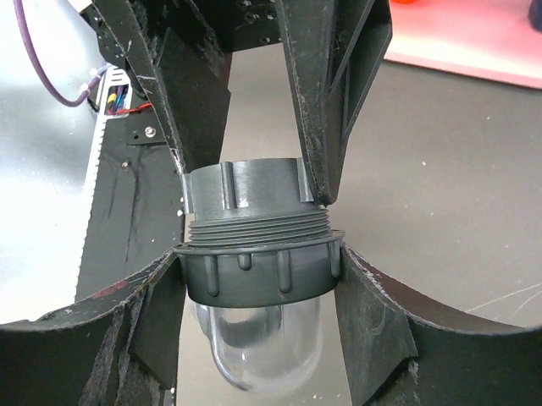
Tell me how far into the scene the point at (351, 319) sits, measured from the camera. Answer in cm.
11.2cm
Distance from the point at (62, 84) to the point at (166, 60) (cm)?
46.5cm
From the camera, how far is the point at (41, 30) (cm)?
53.1cm
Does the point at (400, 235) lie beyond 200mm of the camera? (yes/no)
yes
